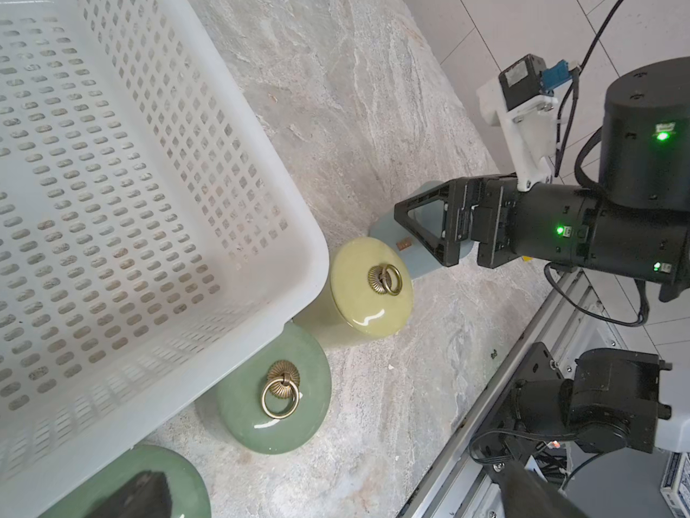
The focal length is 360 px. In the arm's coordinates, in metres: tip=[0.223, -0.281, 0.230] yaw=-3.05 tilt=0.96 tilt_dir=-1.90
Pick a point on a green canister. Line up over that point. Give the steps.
Green canister: at (188, 510)
Spot straight below the gripper: (191, 443)
Error right in the image ≈ -0.013 m
Error up in the image ≈ -0.026 m
Image right, in the arm's axes = (cos(yaw), sin(yaw)) = (cos(-3.05), sin(-3.05)) = (-0.996, -0.091)
Image up, in the arm's axes = (-sin(yaw), cos(yaw)) = (0.091, -0.996)
Move = error right * image right + error up * image up = -0.013 * (-0.996, -0.091) + (-0.026) * (0.091, -0.996) = (0.011, 0.027) m
Target = tip + move = (0.223, -0.281) + (0.011, 0.027) = (0.234, -0.254) m
Distance to move = sqrt(0.011^2 + 0.027^2) = 0.029 m
Lined up already (within 0.02 m)? 0.029 >= 0.02, so no
